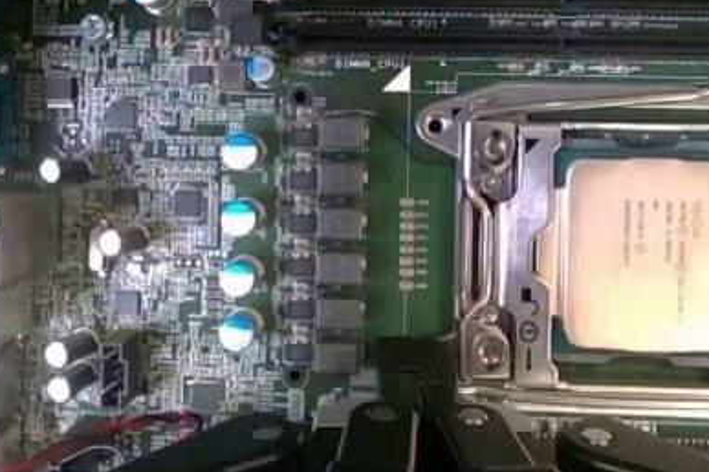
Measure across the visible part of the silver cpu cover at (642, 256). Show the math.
True size ≈ 7.4 cm
Opposite edges: (640, 413), (646, 86)
Apparent size = sqrt((646 - 640)^2 + (413 - 86)^2) = 327 px
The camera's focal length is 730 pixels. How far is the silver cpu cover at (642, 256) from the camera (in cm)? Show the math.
Distance = focal length * true size / apparent size = 730 * 7.4 / 327 = 16.5 cm
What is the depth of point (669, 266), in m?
0.157
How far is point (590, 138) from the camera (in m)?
0.161
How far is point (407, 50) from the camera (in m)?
0.166
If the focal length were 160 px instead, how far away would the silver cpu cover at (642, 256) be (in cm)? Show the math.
Distance = focal length * true size / apparent size = 160 * 7.4 / 327 = 3.6 cm
